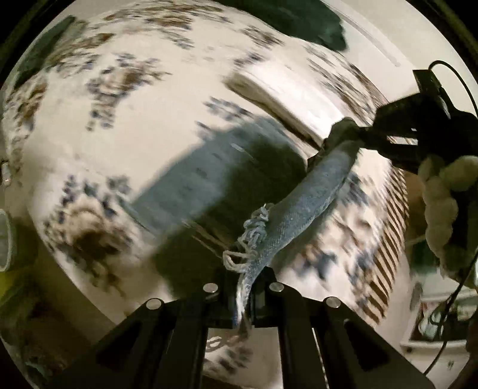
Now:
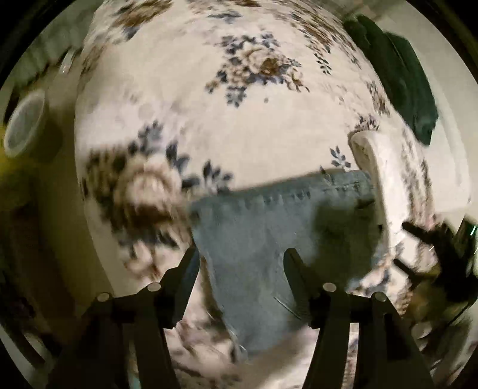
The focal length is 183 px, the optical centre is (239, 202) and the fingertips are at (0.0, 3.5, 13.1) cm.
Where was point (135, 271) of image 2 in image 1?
[102, 285]
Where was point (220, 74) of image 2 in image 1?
[91, 113]
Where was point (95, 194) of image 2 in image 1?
[57, 247]
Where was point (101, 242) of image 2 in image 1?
[74, 276]
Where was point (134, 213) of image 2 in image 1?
[83, 244]
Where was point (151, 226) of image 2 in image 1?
[96, 246]
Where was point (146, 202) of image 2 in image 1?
[86, 231]
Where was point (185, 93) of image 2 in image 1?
[78, 143]
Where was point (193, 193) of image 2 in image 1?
[109, 206]
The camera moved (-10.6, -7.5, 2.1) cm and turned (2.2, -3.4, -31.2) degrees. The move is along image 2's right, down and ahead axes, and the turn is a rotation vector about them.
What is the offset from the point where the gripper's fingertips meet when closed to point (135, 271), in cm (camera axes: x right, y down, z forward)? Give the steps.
Match in image 1: (102, 285)
Lens distortion: too large to triangulate
Depth by eye ≈ 19.4 cm
Right of the camera ≈ -13.3 cm
Down from the camera ≈ 8.8 cm
From the fingertips = (right, down, depth) - fingertips = (-13.3, 8.8, 19.4) - (0.0, 3.5, 13.1) = (-13.3, 5.3, 6.3) cm
Would closing now pinch that exact spot? no
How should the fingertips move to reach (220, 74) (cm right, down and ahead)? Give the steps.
Match in image 1: (91, 113)
Lens distortion: too large to triangulate
Depth by eye ≈ 23.5 cm
Right of the camera ≈ -3.0 cm
Down from the camera ≈ -20.1 cm
From the fingertips = (right, down, depth) - fingertips = (-3.0, -20.1, 23.5) - (0.0, 3.5, 13.1) = (-3.0, -23.6, 10.4) cm
Would closing now pinch that exact spot? no
